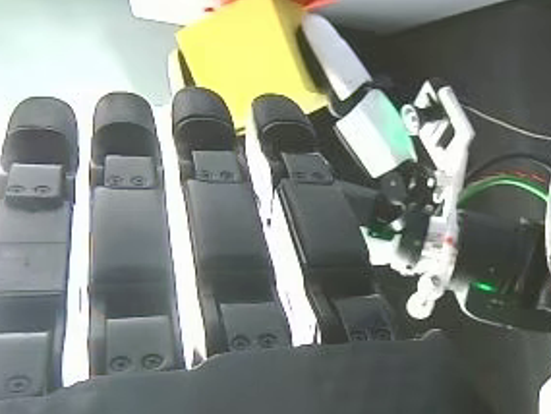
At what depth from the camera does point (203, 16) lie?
0.412 meters

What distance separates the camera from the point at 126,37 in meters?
0.614

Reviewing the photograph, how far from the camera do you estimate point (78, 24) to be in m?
0.583

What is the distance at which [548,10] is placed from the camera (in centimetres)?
83.0

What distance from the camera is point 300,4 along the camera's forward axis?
0.414m

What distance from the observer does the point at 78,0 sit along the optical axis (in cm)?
59.0

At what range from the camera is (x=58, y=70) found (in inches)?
21.97

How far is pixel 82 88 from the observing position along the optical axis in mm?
566
